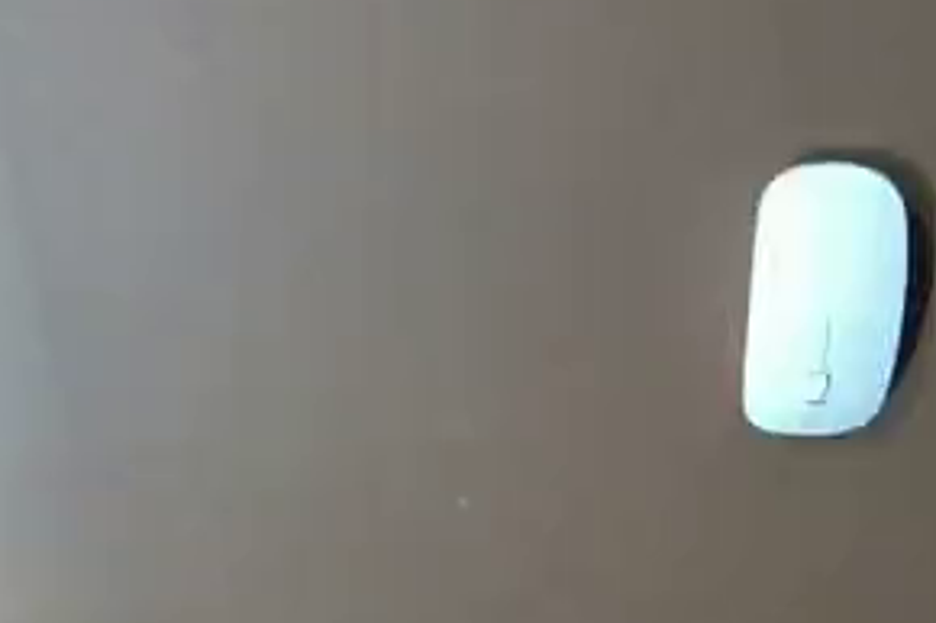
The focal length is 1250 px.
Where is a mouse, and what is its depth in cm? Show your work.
Pixel: (827, 295)
Edges: (817, 435), (843, 162)
Apparent span = √((843 - 817)² + (435 - 162)²) = 274 px
Real span ≈ 11.4 cm
Depth = focal length × real span / apparent span = 1250 × 11.4 / 274 = 52.0 cm
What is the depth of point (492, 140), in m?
0.49
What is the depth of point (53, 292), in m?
0.51
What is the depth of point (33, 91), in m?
0.48
